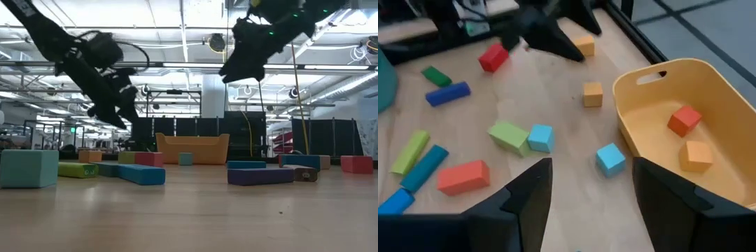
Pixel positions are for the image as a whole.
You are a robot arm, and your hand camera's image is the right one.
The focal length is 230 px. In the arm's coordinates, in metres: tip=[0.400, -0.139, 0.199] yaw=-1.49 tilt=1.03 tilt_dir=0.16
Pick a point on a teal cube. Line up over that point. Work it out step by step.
Teal cube: at (610, 159)
Spot straight below the gripper: (601, 247)
Error right in the picture: about 0.021 m
Error up in the picture: about 0.099 m
Picture right, in the arm's axes = (cos(yaw), sin(yaw)) = (cos(-1.49), sin(-1.49)) = (0.081, -0.997)
Picture up, in the arm's axes = (-sin(yaw), cos(yaw)) = (0.997, 0.081)
Move = error right * picture right + error up * picture up = 0.021 * (0.081, -0.997) + 0.099 * (0.997, 0.081) = (0.100, -0.013) m
New position = tip + move = (0.400, -0.139) + (0.100, -0.013) = (0.500, -0.152) m
Length of the move = sqrt(0.100^2 + (-0.013)^2) = 0.101 m
Lined up before moving (within 0.02 m)? 0.101 >= 0.02, so no
